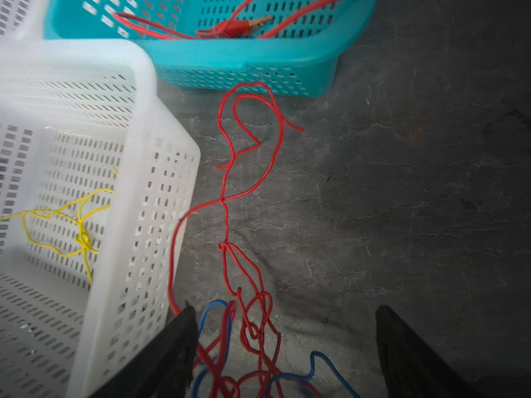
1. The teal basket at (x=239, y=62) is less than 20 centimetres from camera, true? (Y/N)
Y
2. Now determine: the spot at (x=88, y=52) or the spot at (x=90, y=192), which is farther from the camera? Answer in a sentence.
Between the spot at (x=88, y=52) and the spot at (x=90, y=192), the greater distance from the camera belongs to the spot at (x=90, y=192).
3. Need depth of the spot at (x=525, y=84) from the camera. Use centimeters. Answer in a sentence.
From the viewpoint of this photo, the spot at (x=525, y=84) is 15.1 centimetres away.
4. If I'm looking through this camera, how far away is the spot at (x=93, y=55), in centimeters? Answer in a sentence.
The spot at (x=93, y=55) appears at a camera distance of 16.5 centimetres.
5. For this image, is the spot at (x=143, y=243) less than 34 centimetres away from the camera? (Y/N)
Y
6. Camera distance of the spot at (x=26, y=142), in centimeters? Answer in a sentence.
In camera coordinates, the spot at (x=26, y=142) has a depth of 33.9 centimetres.
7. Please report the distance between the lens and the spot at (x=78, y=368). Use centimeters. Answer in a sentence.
The estimated depth of the spot at (x=78, y=368) from the camera is 13.8 centimetres.
